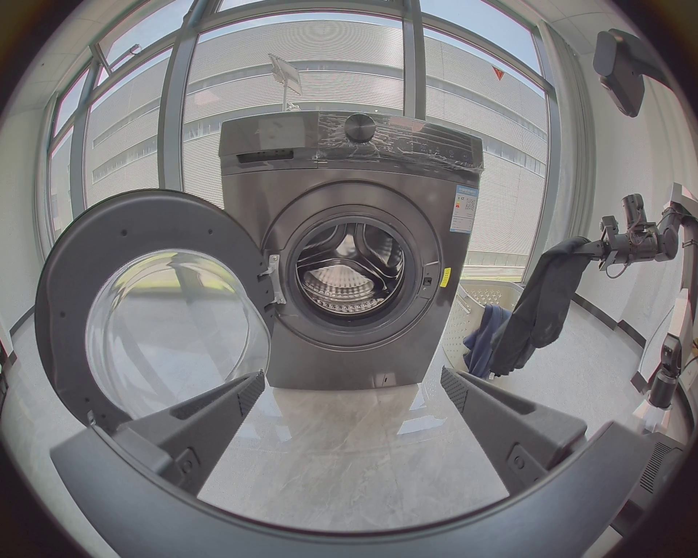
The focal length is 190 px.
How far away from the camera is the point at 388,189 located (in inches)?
14.47

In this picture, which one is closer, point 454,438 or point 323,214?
point 323,214

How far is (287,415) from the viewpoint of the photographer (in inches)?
21.75

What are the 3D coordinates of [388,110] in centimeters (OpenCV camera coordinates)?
(22.8, -96.6, 84.7)

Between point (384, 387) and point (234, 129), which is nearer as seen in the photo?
point (234, 129)

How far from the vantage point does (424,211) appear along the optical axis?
1.279 ft

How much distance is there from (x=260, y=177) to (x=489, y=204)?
1.555 m

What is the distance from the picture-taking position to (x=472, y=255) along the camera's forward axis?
1341 millimetres

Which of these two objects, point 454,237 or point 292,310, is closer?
point 454,237

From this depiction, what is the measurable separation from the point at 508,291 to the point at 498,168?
0.999 meters

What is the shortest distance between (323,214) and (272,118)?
228 mm

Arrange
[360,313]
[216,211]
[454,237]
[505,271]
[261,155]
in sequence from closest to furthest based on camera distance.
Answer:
[216,211] → [261,155] → [454,237] → [360,313] → [505,271]

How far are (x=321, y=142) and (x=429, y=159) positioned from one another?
8.68 inches

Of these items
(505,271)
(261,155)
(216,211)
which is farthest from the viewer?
(505,271)

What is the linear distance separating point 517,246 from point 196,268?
211.8 centimetres

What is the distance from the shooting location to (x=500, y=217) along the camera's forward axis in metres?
1.225

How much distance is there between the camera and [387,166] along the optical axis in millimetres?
342

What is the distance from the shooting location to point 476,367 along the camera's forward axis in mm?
559

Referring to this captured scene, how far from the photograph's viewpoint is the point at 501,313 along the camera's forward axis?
535 millimetres

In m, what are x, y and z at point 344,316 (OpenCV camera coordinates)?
(-0.012, 0.116, 0.572)

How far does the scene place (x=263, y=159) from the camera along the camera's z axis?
1.049 feet

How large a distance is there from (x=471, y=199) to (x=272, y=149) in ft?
1.478

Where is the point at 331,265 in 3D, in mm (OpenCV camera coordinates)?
(-65, -50, 713)
